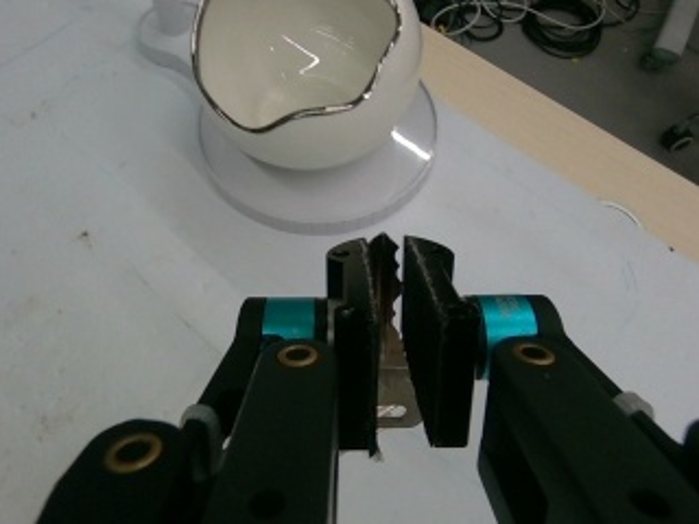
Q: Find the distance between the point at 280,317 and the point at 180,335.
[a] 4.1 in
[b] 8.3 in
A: [b] 8.3 in
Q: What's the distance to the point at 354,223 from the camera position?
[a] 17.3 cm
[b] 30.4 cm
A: [b] 30.4 cm
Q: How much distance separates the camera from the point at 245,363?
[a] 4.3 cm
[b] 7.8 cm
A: [b] 7.8 cm
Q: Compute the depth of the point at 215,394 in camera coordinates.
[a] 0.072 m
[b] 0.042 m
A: [a] 0.072 m
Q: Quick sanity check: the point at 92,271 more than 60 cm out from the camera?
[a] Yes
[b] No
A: [b] No
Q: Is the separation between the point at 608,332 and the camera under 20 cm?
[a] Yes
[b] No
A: [b] No
